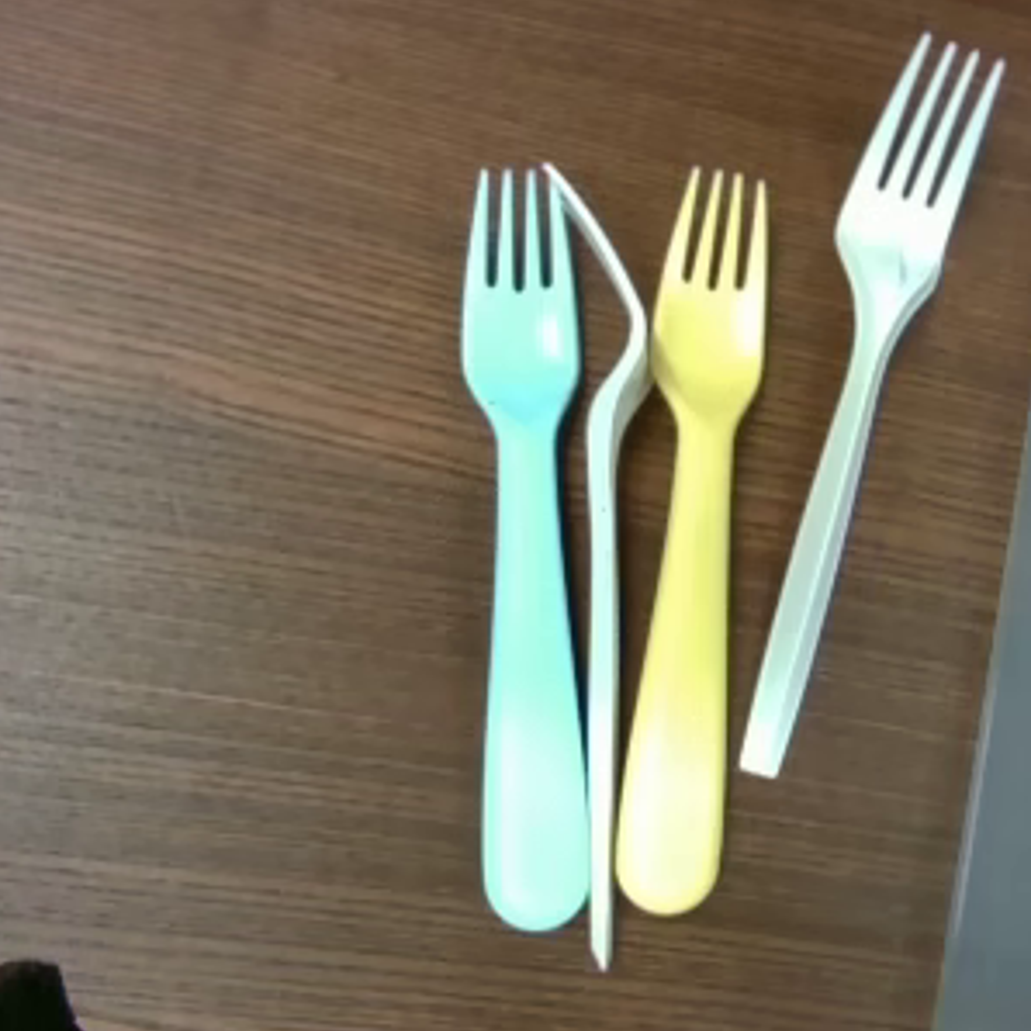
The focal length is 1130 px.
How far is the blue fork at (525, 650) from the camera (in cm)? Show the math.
True span ≈ 15.1 cm
Opposite edges: (519, 229), (529, 928)
Span in the image = √((529 - 519)² + (928 - 229)²) = 699 px
Distance from the camera = focal length · true span / span in the image = 1130 · 15.1 / 699 = 24.4 cm
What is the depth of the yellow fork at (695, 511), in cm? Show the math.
True span ≈ 16.5 cm
Opposite edges: (668, 915), (719, 173)
Span in the image = √((719 - 668)² + (915 - 173)²) = 744 px
Distance from the camera = focal length · true span / span in the image = 1130 · 16.5 / 744 = 25.1 cm
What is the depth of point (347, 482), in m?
0.237
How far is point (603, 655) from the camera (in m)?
0.238
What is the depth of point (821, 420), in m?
0.256
